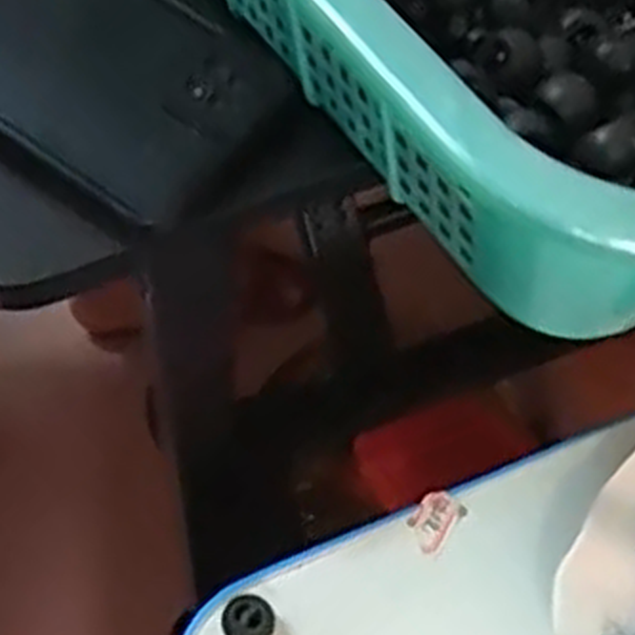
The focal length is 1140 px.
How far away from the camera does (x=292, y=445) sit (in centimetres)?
58.4

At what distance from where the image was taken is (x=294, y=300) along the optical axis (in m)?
0.547

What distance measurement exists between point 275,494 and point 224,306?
117 millimetres

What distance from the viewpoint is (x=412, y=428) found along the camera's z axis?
0.601 m

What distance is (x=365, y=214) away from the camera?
0.536 m

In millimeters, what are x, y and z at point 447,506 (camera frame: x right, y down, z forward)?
(46, 68, 414)

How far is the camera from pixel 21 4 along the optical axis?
385 millimetres

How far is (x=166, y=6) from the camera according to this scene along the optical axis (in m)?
0.381

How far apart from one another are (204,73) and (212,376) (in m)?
0.210

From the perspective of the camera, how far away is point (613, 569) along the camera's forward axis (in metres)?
0.383

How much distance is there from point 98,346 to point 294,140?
855 millimetres

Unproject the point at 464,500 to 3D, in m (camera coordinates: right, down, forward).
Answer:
(0.052, 0.066, 0.416)

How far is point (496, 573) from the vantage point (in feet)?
1.332

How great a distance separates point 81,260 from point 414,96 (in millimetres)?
130

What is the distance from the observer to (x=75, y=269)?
0.344m

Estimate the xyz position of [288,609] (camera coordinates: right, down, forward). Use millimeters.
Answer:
(-10, 101, 392)
